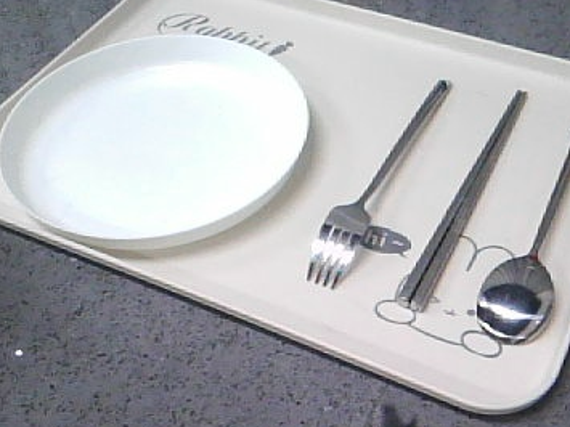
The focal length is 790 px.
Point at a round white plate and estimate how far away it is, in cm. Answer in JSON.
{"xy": [145, 146], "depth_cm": 48.7}
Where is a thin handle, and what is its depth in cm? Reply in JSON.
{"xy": [440, 87], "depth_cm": 51.3}
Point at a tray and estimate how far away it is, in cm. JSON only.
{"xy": [366, 66], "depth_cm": 53.5}
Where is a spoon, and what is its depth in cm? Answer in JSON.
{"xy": [516, 294], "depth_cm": 39.5}
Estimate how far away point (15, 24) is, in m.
0.58
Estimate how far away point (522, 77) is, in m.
0.52
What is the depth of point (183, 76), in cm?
52.8
